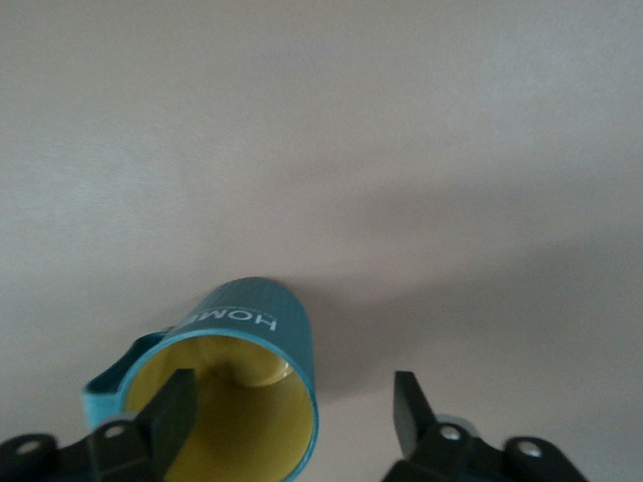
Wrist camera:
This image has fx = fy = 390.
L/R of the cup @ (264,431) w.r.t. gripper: Left
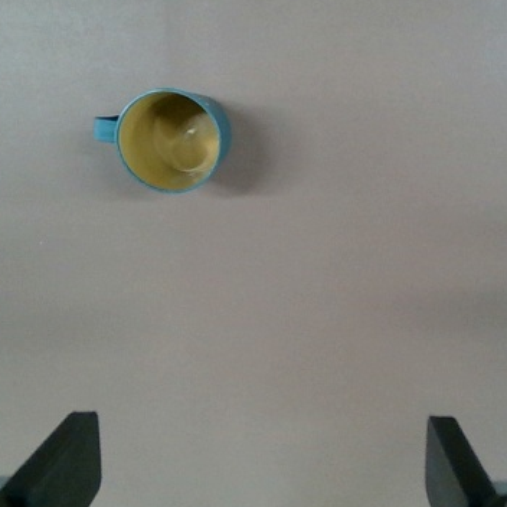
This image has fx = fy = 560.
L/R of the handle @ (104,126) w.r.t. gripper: Left
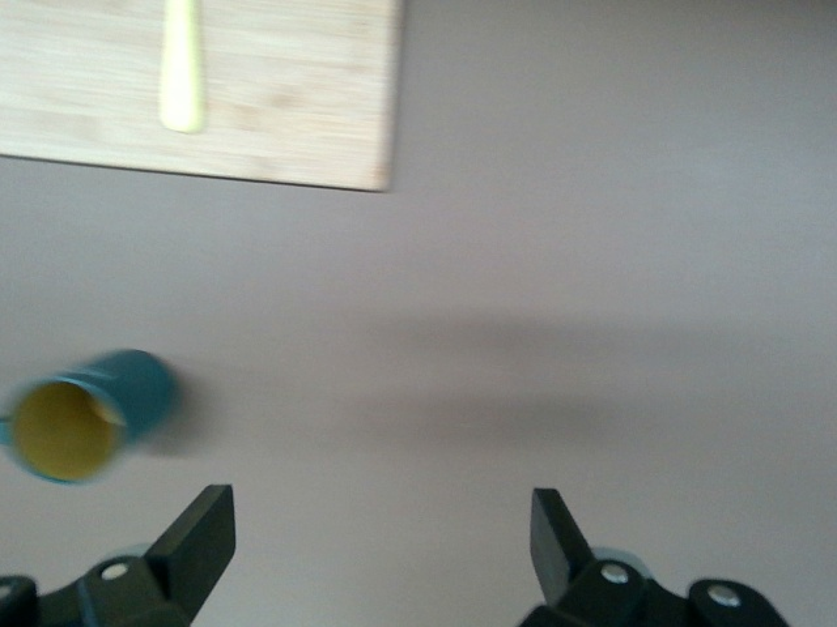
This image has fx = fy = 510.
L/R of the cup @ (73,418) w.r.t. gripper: Left
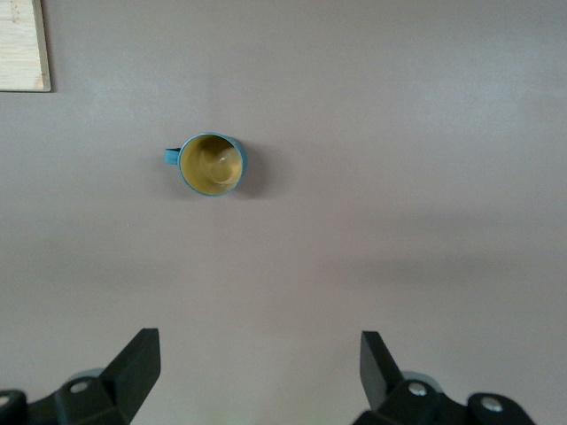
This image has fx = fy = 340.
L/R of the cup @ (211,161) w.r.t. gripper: Left
